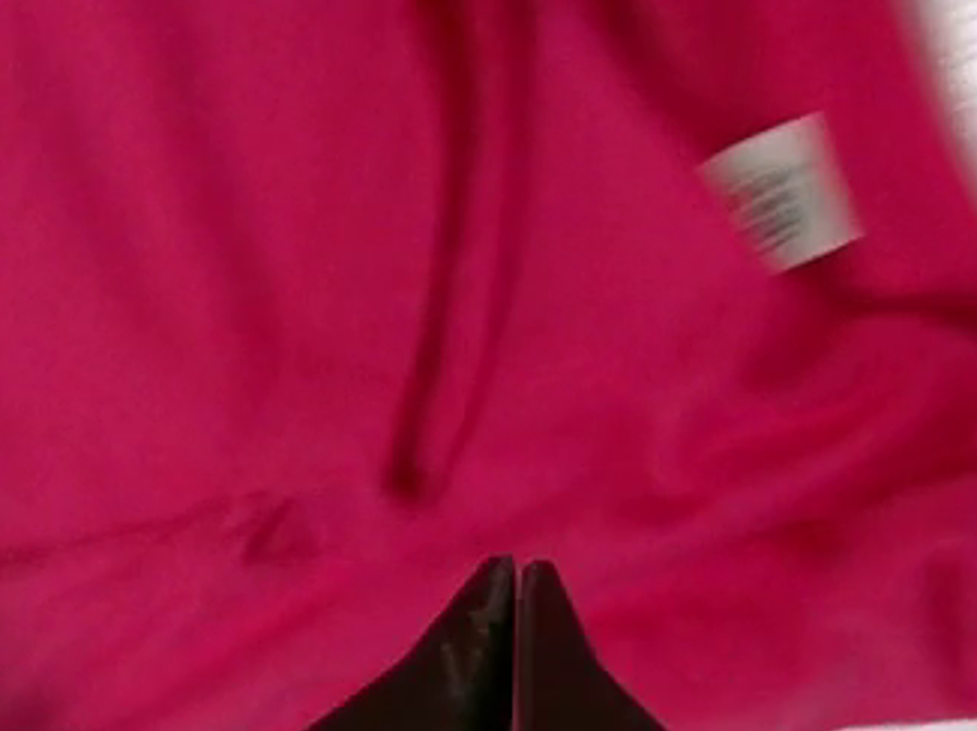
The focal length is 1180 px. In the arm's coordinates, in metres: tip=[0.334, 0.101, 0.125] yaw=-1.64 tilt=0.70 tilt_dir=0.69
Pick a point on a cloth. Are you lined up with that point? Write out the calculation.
Cloth: at (193, 235)
Spot straight below the gripper: (802, 358)
Gap right in the picture ≈ -0.160 m
Gap up in the picture ≈ 0.008 m
Picture right, in the arm's axes = (cos(yaw), sin(yaw)) = (cos(-1.64), sin(-1.64)) = (-0.069, -0.998)
Picture up, in the arm's axes = (-sin(yaw), cos(yaw)) = (0.998, -0.069)
Move = gap right * picture right + gap up * picture up = -0.160 * (-0.069, -0.998) + 0.008 * (0.998, -0.069) = (0.019, 0.159) m
Target = tip + move = (0.334, 0.101) + (0.019, 0.159) = (0.353, 0.260) m
Length of the move = sqrt(0.019^2 + 0.159^2) = 0.160 m
Lined up (within 0.02 m)? 0.160 >= 0.02, so no
